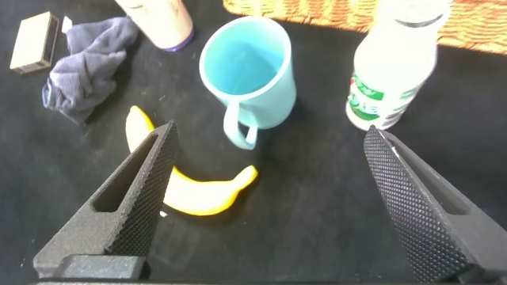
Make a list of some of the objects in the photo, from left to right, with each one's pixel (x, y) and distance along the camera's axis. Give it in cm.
1. small cardboard box: [36, 36], 42.0 cm
2. gray cloth: [79, 81], 31.4 cm
3. white plastic bottle: [168, 24], 32.0 cm
4. yellow banana: [183, 193], 26.1 cm
5. light blue mug: [246, 64], 26.7 cm
6. white plastic bottle: [398, 55], 15.7 cm

